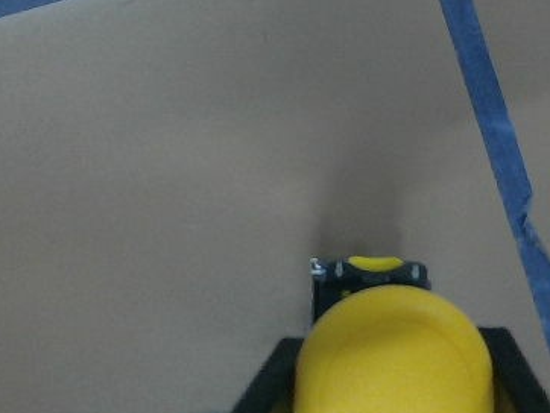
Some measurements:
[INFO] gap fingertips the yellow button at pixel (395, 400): 0.025 m
